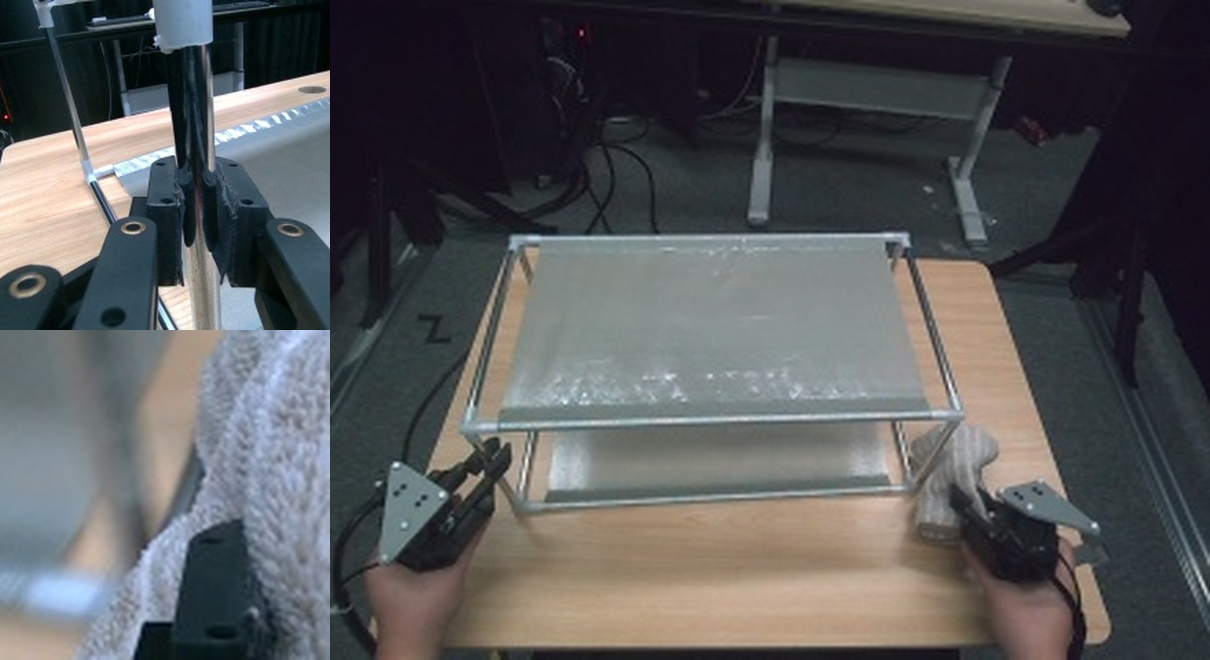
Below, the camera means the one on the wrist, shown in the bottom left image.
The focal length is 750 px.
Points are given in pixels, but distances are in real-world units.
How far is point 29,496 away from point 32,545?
0.018m

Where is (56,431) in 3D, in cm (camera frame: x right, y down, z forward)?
(-3.1, -1.8, 22.6)

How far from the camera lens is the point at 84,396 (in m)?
0.236

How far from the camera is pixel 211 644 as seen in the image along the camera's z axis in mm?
76

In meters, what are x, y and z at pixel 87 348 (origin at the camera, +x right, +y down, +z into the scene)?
(-0.024, -0.047, 0.252)

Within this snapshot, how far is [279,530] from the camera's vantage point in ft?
0.298

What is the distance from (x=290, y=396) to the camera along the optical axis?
104 millimetres

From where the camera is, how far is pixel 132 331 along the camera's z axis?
257 millimetres

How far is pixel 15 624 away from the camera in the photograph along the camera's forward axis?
0.179 m

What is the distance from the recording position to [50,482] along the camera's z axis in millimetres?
211

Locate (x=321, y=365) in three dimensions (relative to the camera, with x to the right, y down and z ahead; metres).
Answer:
(0.022, -0.018, 0.104)

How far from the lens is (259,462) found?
0.100 metres

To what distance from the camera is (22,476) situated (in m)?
0.214
